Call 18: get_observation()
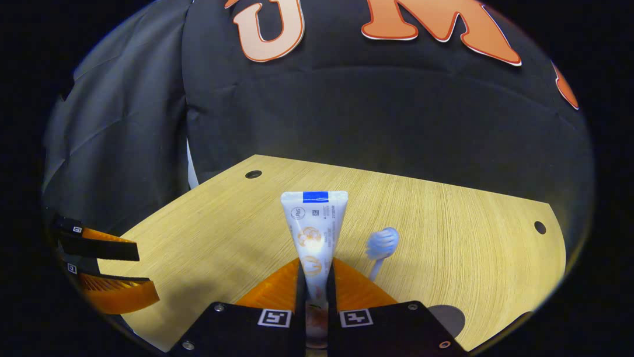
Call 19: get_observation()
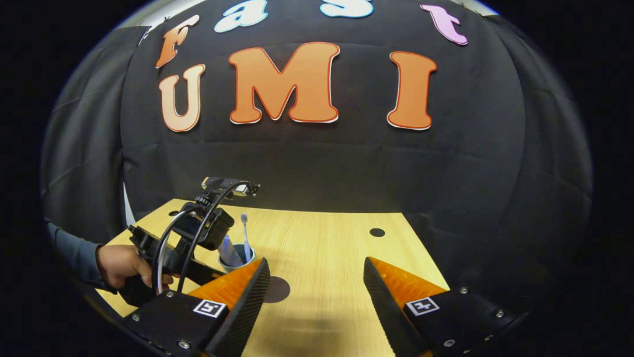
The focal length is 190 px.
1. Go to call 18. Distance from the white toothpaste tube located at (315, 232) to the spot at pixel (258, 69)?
0.598 meters
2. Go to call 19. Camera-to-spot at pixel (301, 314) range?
0.254 meters
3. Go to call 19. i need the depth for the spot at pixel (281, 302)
0.284 meters
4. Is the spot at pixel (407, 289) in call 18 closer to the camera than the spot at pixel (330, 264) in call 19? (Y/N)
Y
